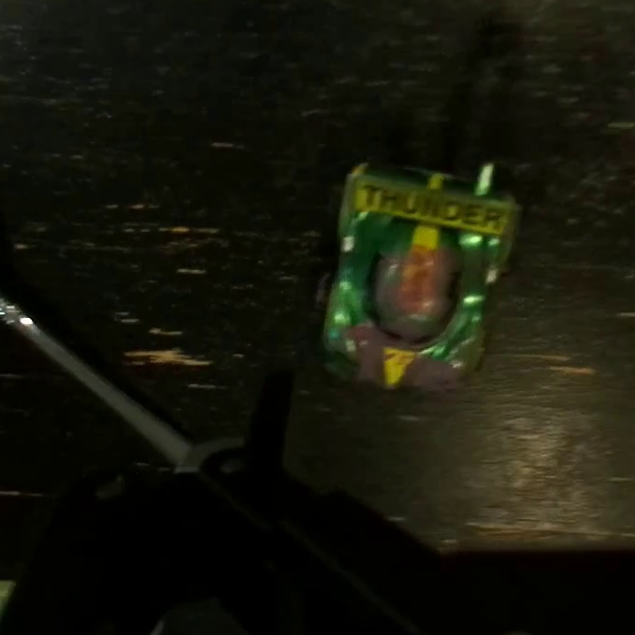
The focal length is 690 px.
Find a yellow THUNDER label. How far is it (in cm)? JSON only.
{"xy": [432, 207], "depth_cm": 20.5}
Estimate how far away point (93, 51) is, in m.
0.244
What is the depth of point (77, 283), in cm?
26.4
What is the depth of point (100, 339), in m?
0.269
